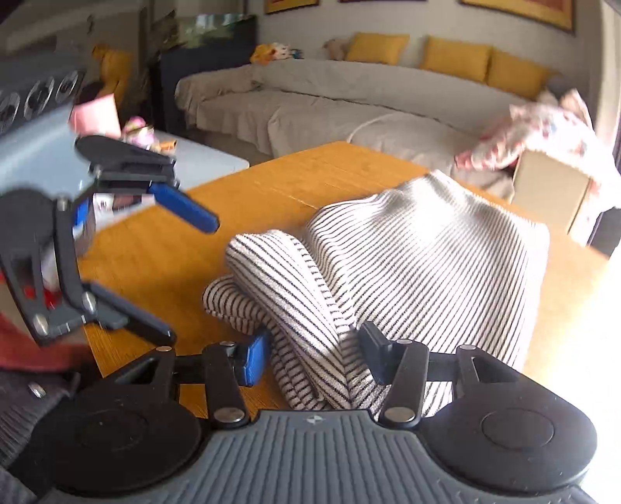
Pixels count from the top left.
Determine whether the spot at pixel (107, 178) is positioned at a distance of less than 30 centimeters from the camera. yes
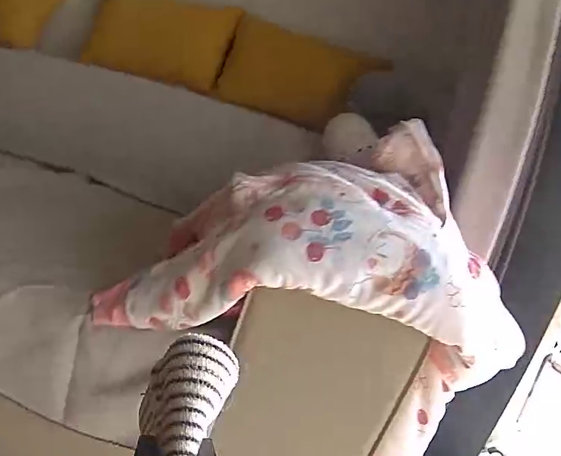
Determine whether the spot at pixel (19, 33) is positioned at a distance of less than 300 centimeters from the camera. yes
